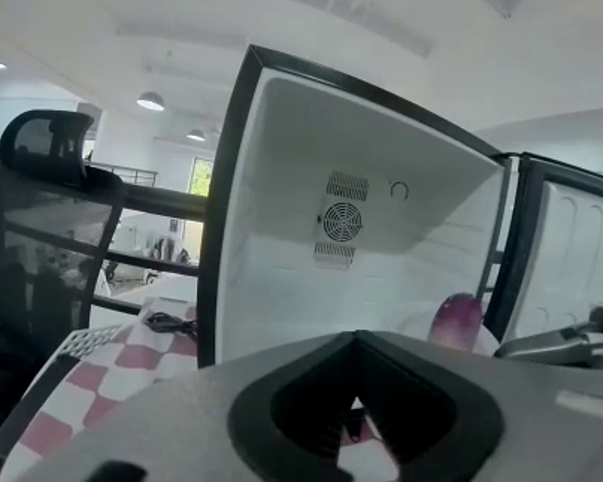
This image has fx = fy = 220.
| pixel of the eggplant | x=457, y=321 |
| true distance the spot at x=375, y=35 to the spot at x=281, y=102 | 3.513 m. |
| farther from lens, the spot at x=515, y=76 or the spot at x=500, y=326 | The spot at x=515, y=76. |
